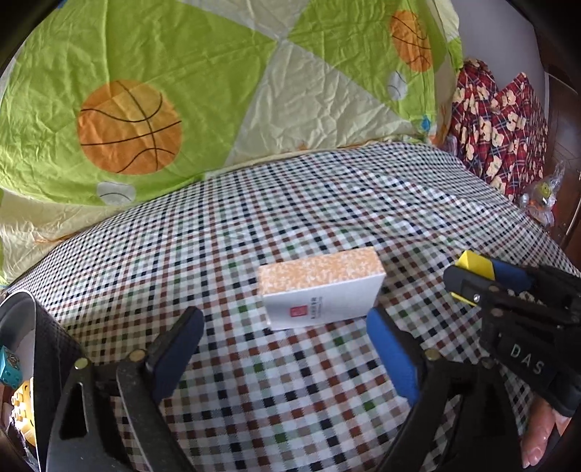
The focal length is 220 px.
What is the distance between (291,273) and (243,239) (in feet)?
0.344

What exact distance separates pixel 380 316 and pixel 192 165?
322 millimetres

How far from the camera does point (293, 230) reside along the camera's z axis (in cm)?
22.4

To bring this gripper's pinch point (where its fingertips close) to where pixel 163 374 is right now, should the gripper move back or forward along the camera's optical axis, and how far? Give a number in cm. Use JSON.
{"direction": "back", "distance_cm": 6.6}

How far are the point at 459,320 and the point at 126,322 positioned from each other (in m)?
0.283

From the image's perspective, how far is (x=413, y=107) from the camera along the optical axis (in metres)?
0.353

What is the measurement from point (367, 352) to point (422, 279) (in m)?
0.084

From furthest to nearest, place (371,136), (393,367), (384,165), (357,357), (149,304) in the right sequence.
1. (371,136)
2. (384,165)
3. (149,304)
4. (357,357)
5. (393,367)

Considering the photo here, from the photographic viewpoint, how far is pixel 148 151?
0.252 m

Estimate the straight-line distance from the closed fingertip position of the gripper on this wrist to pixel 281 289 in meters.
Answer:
0.013

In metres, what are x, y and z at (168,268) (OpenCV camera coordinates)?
(-0.116, 0.021, 0.202)

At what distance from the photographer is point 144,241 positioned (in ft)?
0.780

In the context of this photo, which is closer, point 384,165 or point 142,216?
point 142,216

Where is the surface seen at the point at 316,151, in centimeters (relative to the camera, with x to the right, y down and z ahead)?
(5.9, -17.4, 37.2)

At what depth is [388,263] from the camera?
0.595 ft

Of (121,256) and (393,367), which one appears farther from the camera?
(121,256)

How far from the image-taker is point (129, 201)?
30.1cm

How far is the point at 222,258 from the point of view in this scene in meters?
0.205

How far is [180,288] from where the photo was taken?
0.599 ft

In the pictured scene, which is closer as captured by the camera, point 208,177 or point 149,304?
point 149,304

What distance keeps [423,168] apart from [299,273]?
33.9 centimetres

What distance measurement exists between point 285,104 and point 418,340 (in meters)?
0.345

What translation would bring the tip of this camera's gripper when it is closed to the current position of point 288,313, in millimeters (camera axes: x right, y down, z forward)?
(3, 6, 5)

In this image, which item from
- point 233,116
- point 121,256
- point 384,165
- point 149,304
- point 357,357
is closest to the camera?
point 357,357

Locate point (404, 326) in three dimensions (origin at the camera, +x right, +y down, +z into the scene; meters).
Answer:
(0.088, 0.057, 0.137)

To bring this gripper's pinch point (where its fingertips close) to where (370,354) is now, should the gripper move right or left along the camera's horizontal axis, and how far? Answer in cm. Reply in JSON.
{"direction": "right", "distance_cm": 5.8}

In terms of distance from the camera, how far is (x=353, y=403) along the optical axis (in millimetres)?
104
